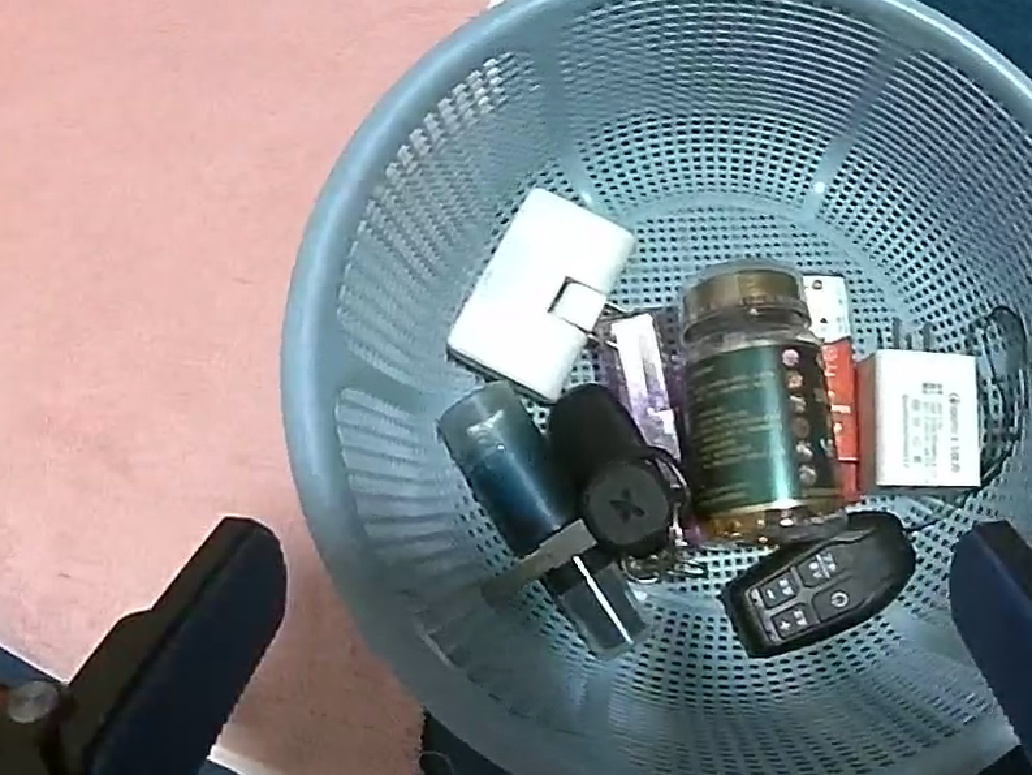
[request] What is the longest measurement of the jar at (761,464)?
[reply] 3.3 in
[request] i wonder if the jar at (761,464) is wider than 1 in
True or false?
[reply] True
[request] What's the depth of the black key fob at (820,586) in this frame?
[reply] 9.4 in
[request] Calculate the distance from the jar at (761,464) to the black key fob at (820,586).
[reply] 2.2 in
[request] Find the depth of the jar at (761,464).
[reply] 8.7 in
